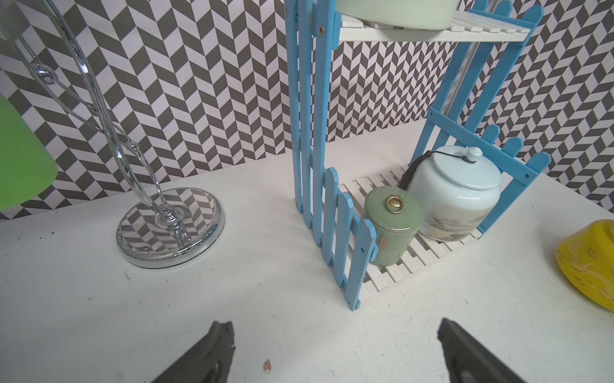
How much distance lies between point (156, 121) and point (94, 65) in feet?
0.29

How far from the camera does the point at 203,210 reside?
356 millimetres

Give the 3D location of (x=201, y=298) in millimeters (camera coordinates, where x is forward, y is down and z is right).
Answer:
(290, 118, -168)

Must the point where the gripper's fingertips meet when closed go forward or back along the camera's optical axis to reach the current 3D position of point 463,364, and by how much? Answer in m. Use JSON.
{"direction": "back", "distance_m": 0.025}

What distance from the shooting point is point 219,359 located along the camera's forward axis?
0.274 ft

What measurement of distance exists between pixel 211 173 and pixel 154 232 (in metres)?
0.16

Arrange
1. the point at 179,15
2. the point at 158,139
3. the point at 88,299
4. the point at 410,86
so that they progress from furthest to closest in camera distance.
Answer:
1. the point at 410,86
2. the point at 158,139
3. the point at 179,15
4. the point at 88,299

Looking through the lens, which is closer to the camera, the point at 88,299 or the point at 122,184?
the point at 88,299

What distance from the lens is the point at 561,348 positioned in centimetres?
29.1

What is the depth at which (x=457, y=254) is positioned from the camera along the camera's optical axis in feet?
1.24

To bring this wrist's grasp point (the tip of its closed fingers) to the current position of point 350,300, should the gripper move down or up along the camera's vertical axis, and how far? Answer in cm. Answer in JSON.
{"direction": "down", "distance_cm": 7.0}

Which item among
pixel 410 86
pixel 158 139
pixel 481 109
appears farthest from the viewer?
pixel 410 86

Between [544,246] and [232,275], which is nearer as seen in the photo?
[232,275]

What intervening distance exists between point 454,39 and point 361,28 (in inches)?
4.51

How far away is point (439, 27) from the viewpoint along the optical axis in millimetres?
182

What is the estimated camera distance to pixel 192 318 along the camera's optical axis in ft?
0.90

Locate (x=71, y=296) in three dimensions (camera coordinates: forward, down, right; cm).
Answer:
(27.8, 10.9, -33.1)

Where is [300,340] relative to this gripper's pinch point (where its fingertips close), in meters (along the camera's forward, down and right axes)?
(0.174, 0.108, -0.033)

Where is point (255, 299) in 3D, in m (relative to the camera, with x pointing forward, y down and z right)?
(0.295, 0.121, -0.096)

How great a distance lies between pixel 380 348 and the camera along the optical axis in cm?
27.2

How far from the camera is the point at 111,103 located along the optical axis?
32.0cm

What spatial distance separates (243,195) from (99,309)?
0.24 meters

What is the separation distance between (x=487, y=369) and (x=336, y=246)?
0.690 feet

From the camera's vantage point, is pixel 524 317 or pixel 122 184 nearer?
pixel 524 317

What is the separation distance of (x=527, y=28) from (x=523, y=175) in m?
0.18

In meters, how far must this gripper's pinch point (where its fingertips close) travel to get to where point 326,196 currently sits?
0.17

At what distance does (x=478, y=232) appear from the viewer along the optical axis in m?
0.40
